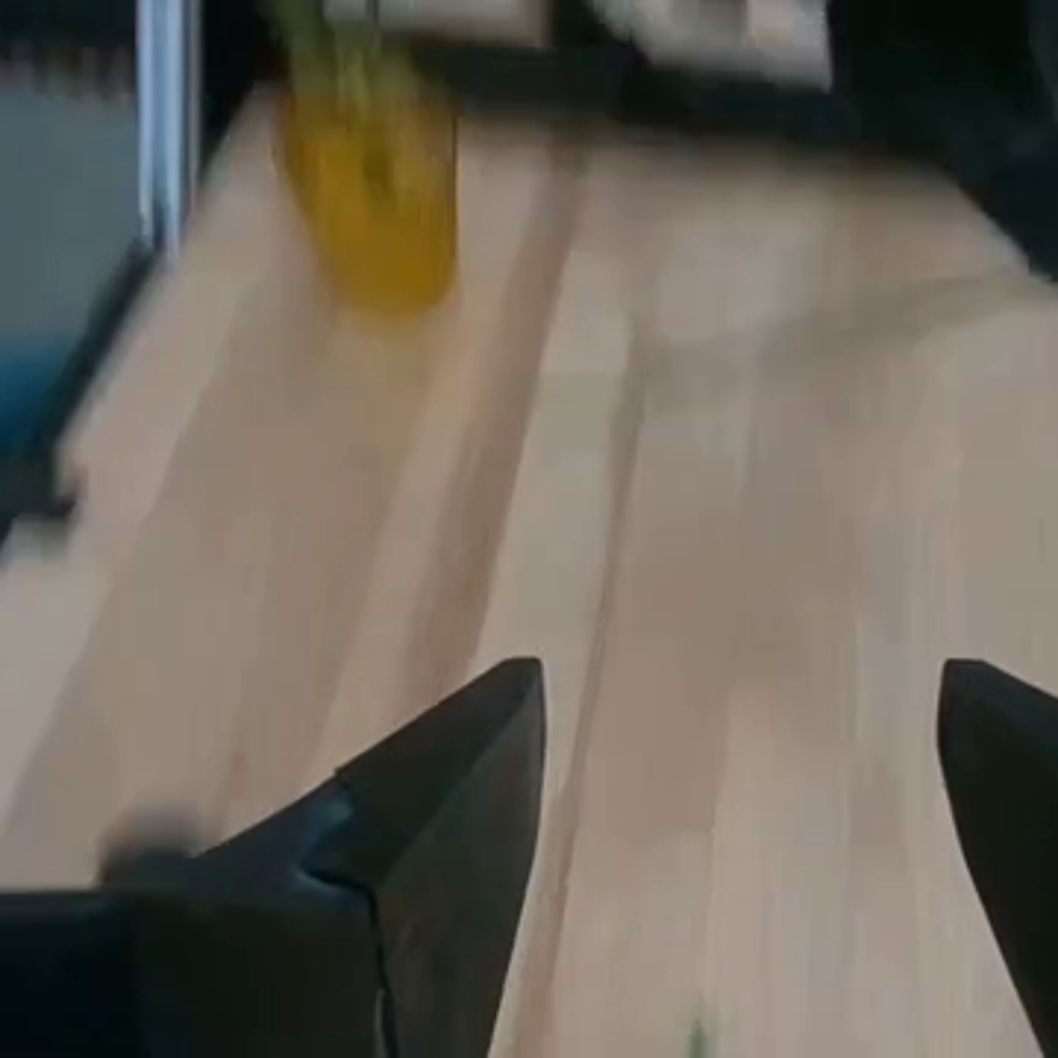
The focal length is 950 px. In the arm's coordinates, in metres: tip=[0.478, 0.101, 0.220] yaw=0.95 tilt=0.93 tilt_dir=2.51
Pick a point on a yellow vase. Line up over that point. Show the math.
Yellow vase: pixel (368, 127)
Going straight down, the gripper lands at: (676, 981)
Error right in the image ≈ -0.122 m
Error up in the image ≈ 0.291 m
Image right, in the arm's axes = (cos(yaw), sin(yaw)) = (cos(0.95), sin(0.95)) = (0.582, 0.813)
Image up, in the arm's axes = (-sin(yaw), cos(yaw)) = (-0.813, 0.582)
Move = error right · image right + error up · image up = -0.122 · (0.582, 0.813) + 0.291 · (-0.813, 0.582) = (-0.308, 0.070) m
New position = tip + move = (0.478, 0.101) + (-0.308, 0.070) = (0.170, 0.171) m
Length of the move = √((-0.308)² + 0.070²) = 0.316 m
Lined up already (within 0.02 m)? 0.316 ≥ 0.02, so no
